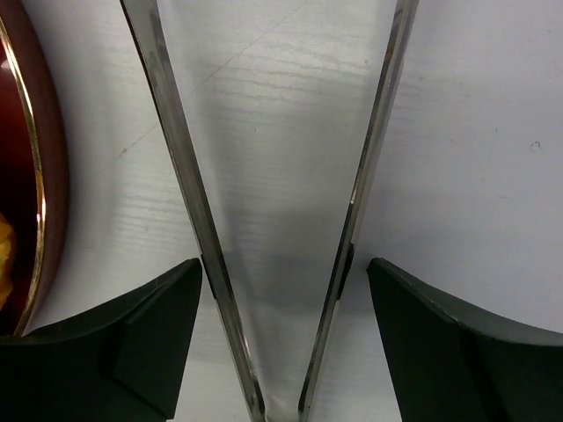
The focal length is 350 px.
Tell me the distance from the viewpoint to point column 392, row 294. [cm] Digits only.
12.1
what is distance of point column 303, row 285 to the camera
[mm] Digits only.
156
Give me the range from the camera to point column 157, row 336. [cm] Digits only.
9.9
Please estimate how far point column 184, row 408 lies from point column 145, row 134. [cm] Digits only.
14.0
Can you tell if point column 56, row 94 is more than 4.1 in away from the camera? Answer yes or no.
Yes
